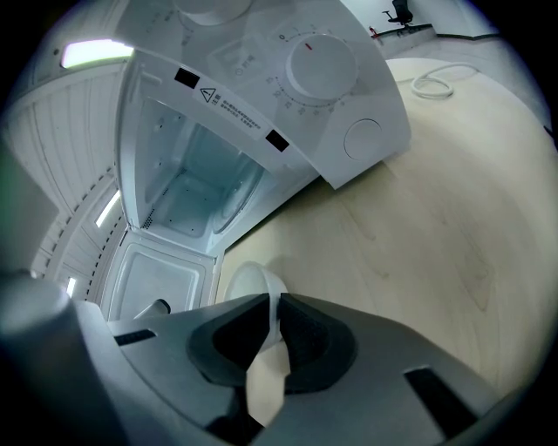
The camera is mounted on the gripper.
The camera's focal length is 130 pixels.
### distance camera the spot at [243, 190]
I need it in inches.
Depth: 10.4 in.

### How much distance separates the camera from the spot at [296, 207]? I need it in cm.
Approximately 19.5 cm.

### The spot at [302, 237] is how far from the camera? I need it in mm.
Maybe 165 mm.

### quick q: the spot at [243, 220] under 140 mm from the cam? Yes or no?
No.

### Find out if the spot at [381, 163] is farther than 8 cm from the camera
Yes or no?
Yes.

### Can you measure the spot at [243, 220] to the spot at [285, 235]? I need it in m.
approx 0.081 m

